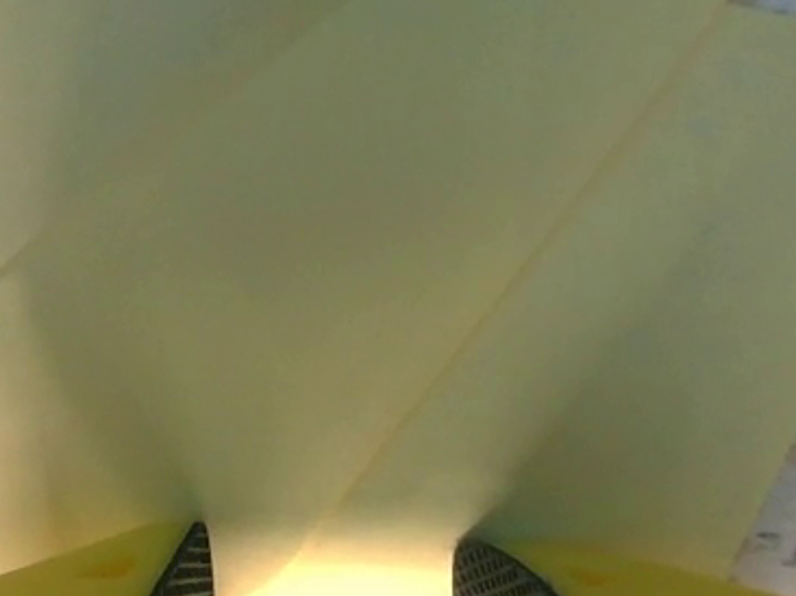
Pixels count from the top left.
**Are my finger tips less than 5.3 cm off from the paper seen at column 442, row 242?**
yes

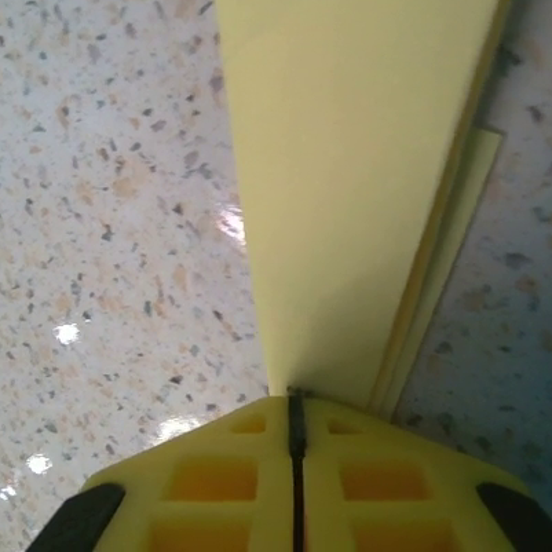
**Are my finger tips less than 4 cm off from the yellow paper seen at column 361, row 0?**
no

